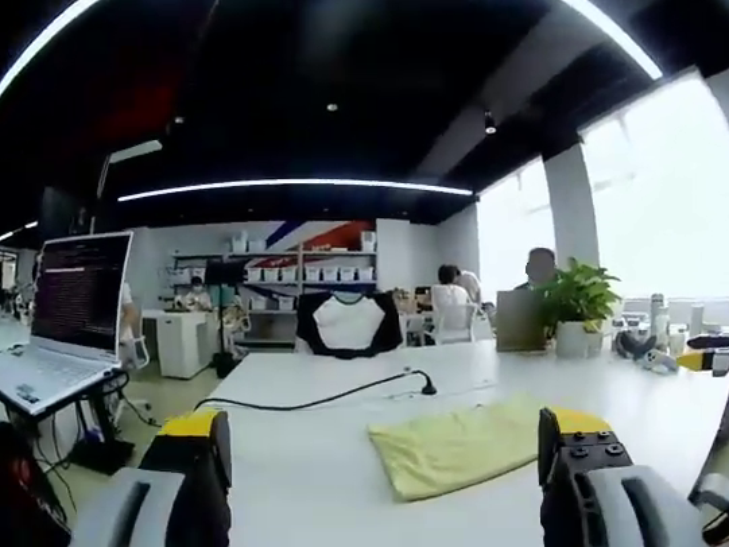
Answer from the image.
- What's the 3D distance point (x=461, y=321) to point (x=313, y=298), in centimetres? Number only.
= 205
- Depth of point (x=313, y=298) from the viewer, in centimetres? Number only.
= 129
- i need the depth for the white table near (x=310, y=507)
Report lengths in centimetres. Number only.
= 24
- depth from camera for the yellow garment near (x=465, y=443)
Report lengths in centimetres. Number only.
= 36
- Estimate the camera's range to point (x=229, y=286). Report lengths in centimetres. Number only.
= 365
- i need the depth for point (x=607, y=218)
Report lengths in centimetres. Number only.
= 194
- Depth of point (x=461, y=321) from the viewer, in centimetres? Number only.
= 286
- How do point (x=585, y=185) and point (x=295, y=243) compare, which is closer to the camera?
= point (x=585, y=185)
